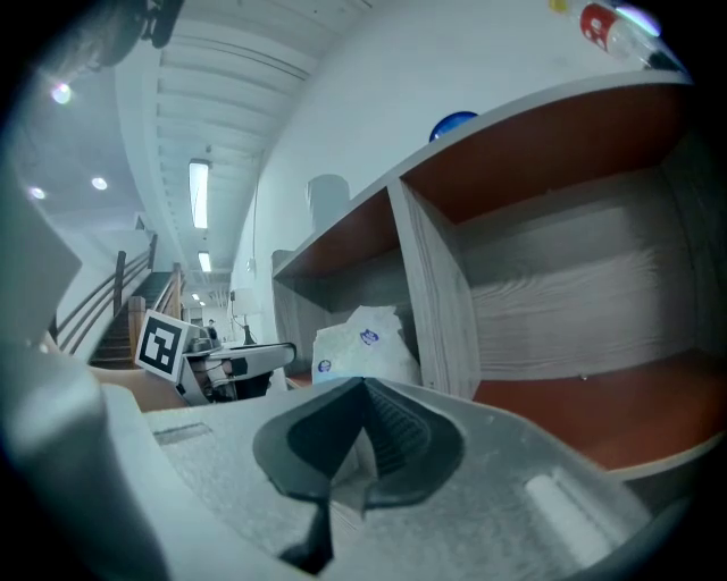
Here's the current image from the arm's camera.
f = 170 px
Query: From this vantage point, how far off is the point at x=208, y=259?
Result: Roughly 267 centimetres
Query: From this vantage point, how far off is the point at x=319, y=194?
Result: Roughly 25 centimetres
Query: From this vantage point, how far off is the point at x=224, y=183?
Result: Roughly 158 centimetres
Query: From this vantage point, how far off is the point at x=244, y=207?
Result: Roughly 188 centimetres
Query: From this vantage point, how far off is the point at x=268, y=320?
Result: Roughly 88 centimetres
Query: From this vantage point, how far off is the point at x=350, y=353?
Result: Roughly 20 centimetres
